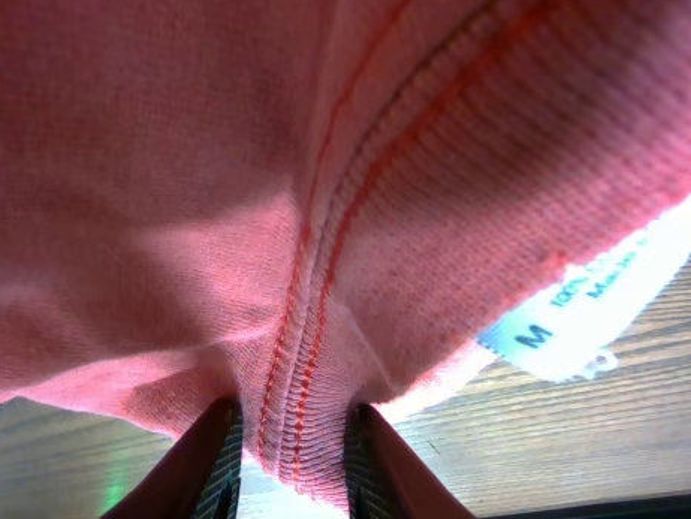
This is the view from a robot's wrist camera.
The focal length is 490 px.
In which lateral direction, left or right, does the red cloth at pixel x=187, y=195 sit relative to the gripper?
Looks like left.
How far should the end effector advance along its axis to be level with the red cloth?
About 0.7 inches, forward only.
